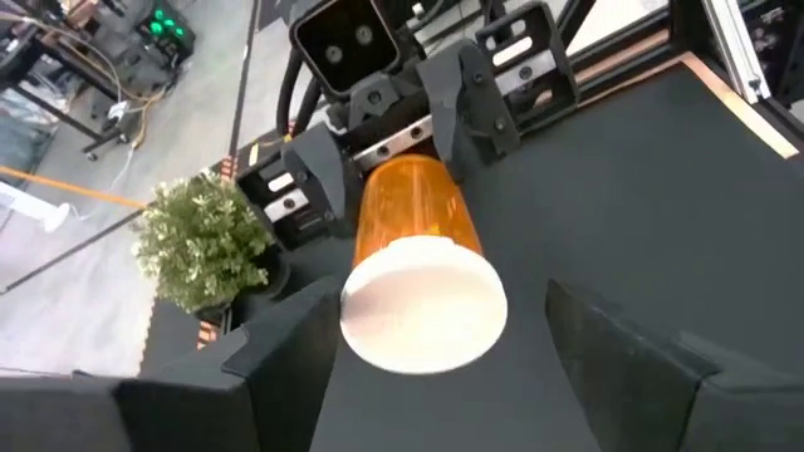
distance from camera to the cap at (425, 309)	4 in
